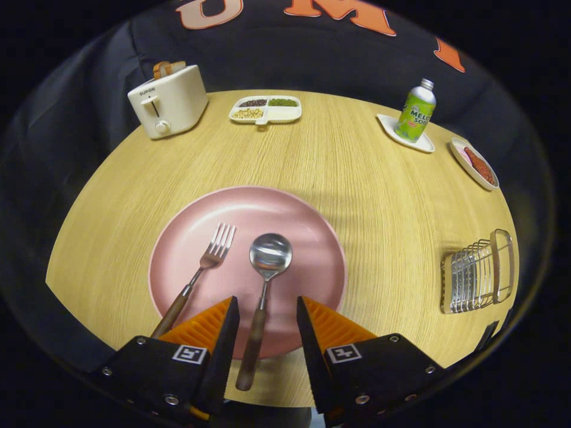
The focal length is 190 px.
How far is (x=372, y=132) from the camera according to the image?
0.375 meters

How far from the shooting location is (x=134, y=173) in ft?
0.961

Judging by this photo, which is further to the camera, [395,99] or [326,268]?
[395,99]

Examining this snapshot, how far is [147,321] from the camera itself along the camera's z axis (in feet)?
0.497

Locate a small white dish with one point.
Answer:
(463,160)

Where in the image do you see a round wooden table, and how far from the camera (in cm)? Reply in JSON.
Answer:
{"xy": [395, 197], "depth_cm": 26.8}

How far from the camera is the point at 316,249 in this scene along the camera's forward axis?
0.210 metres

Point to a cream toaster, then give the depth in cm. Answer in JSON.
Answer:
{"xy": [171, 101], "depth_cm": 27.5}

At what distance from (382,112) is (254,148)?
1.461ft

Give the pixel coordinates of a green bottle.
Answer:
(417, 112)

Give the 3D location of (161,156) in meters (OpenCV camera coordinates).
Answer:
(-0.246, -0.139, 0.320)

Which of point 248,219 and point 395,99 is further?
point 395,99

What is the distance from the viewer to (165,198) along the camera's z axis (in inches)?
10.16

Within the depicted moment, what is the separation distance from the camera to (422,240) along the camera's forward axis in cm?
22.6

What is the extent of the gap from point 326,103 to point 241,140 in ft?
1.034

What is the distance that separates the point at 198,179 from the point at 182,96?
22.6 centimetres

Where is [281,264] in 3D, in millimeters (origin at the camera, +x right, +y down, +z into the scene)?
(-4, 60, 196)

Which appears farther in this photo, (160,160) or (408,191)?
(160,160)

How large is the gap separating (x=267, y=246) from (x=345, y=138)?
296 millimetres

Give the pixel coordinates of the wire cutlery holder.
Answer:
(478, 273)

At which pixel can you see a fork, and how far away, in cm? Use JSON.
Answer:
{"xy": [205, 263], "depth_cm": 19.2}

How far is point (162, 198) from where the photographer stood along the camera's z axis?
25.8 cm

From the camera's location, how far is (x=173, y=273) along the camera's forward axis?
0.186 m
